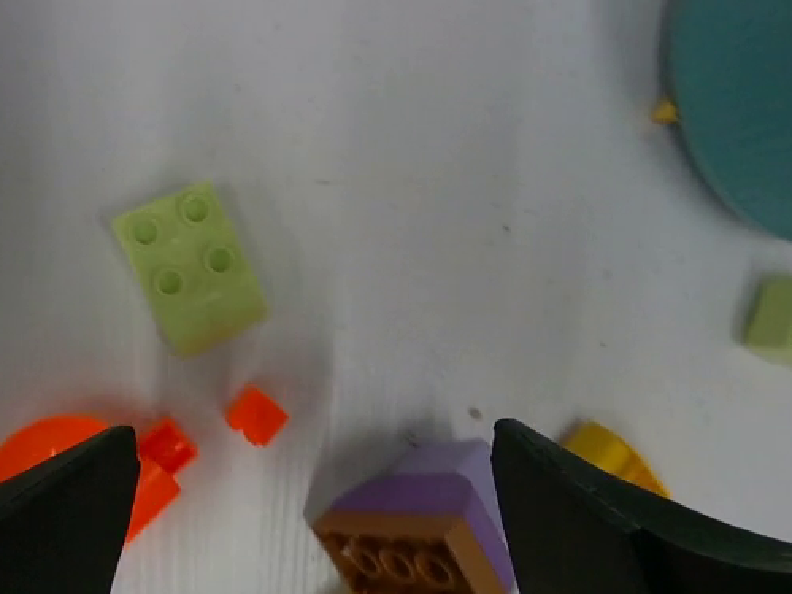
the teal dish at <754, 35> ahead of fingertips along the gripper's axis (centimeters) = 15
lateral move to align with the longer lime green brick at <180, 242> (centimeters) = 4 left
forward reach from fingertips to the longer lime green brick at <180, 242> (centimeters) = 7
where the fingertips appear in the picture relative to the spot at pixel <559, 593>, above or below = above
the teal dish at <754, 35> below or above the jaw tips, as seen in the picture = above
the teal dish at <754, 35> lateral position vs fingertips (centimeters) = 16 right
